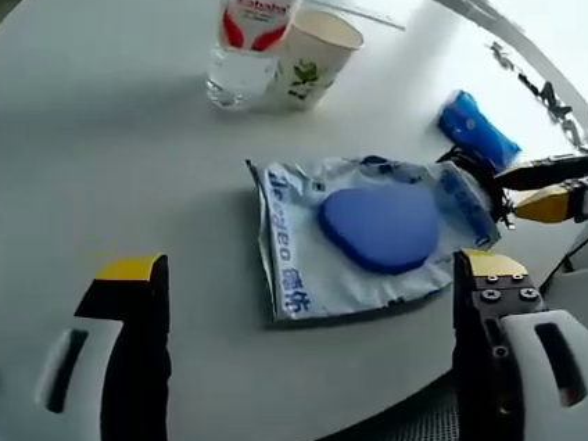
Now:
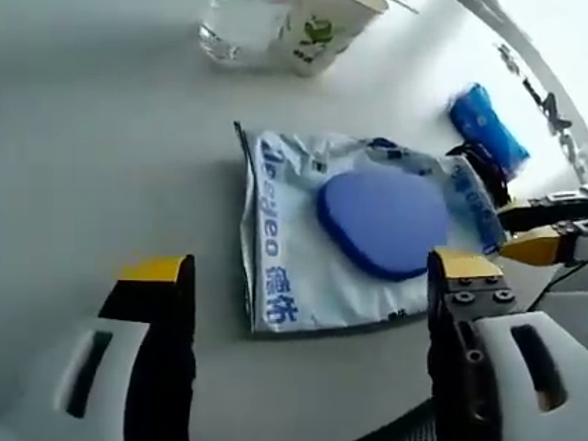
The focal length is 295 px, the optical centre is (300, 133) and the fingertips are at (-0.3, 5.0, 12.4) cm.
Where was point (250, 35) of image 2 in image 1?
[248, 83]
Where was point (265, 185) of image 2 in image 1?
[275, 205]
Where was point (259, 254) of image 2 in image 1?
[275, 260]
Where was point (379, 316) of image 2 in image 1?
[380, 304]
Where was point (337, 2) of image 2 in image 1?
[318, 46]
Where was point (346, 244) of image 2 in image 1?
[346, 247]
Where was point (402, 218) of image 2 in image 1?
[395, 221]
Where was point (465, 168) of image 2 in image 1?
[453, 172]
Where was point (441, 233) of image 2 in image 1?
[433, 231]
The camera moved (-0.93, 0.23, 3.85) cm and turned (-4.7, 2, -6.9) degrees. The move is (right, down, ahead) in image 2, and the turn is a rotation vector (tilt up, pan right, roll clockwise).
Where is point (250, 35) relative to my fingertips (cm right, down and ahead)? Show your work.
Same point in image 1: (248, 83)
Lens distortion: too large to triangulate
Depth by eye ~ 18.8 cm
Right of the camera ~ -3.4 cm
Down from the camera ~ -6.6 cm
Offset = (right, down, depth) - fingertips = (-3.4, -6.6, 18.8) - (-0.3, 5.0, 12.4) = (-3.1, -11.6, 6.4) cm
If I closed now, would that point be between the fingertips? no
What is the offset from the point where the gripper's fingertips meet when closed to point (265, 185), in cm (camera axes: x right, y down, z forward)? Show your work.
Same point in image 1: (275, 205)
Lens distortion: small
With the camera's turn undone = (275, 205) rotated by (4.7, -2, 6.9) degrees = (258, 176)
Shift in y = 176 - 185 = -9 px, too small to triangulate
Depth by eye ~ 14.2 cm
Right of the camera = (x - centre x) * depth / focal length = (265 - 300) * 14.2 / 295 = -1.7 cm
Down from the camera = (y - centre y) * depth / focal length = (185 - 133) * 14.2 / 295 = 2.5 cm
Offset = (right, down, depth) - fingertips = (-1.7, 2.5, 14.2) - (-0.3, 5.0, 12.4) = (-1.4, -2.5, 1.8) cm
If I closed now, would that point be between the fingertips? no
